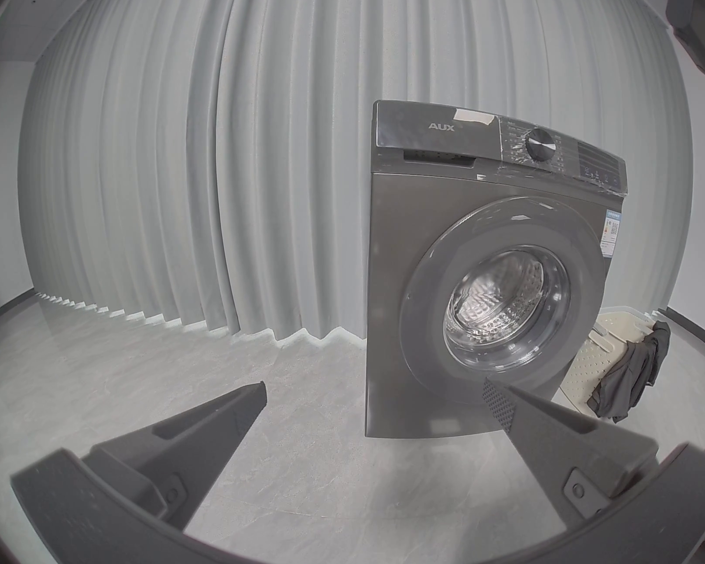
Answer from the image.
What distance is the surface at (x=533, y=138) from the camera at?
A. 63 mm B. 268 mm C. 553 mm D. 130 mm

B

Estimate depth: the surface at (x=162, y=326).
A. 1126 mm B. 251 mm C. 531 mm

A

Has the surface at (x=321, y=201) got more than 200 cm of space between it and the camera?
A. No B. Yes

A

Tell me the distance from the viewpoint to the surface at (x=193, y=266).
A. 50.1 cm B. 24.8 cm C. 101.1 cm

C

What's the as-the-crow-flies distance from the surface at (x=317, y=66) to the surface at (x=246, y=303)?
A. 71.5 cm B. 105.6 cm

B

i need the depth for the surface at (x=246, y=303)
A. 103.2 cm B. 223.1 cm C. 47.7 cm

A

